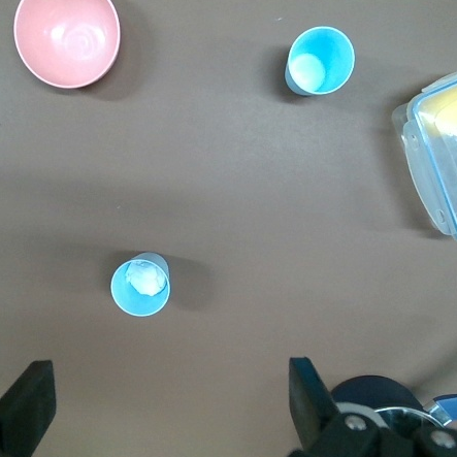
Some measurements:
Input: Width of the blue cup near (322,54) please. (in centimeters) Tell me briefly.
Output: The true width of the blue cup near (322,54) is 8.3 cm.
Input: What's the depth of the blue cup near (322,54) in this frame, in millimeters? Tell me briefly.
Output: The blue cup near (322,54) is at a depth of 517 mm.
